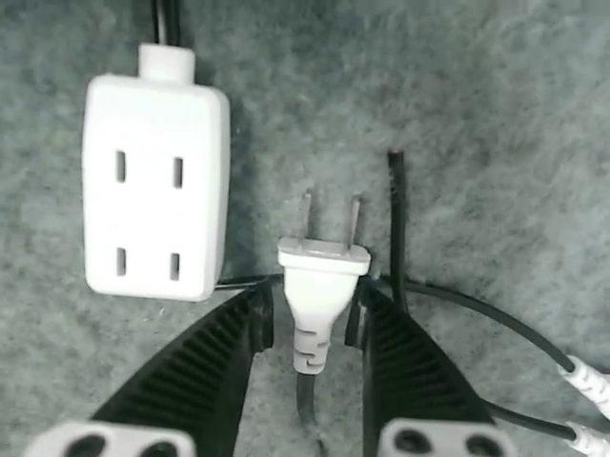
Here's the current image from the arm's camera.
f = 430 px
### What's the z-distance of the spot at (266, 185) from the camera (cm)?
approx. 11.8 cm

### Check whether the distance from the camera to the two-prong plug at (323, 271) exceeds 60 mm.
yes

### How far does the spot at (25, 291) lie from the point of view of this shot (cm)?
approx. 13.0 cm

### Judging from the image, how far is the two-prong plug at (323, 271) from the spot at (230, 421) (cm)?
approx. 4.1 cm

